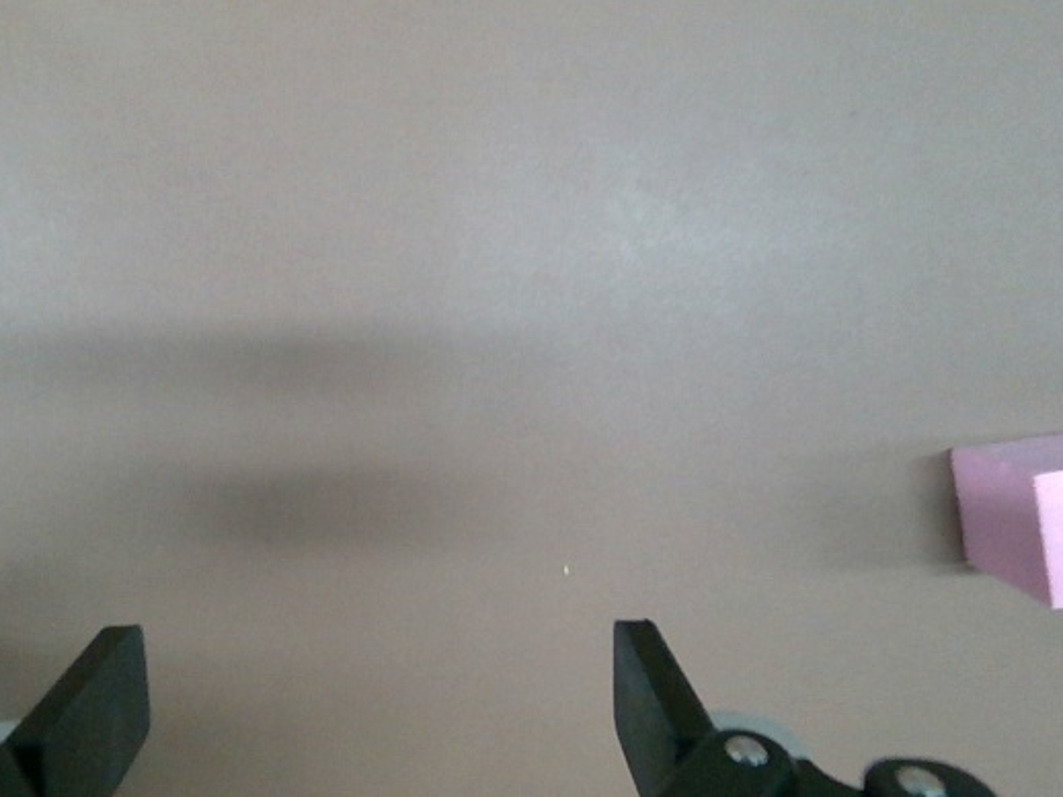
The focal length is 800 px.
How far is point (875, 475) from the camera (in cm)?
39.3
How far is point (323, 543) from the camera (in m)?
0.412
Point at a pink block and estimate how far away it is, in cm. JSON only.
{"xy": [1018, 487], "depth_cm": 34.3}
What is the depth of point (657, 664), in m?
0.129
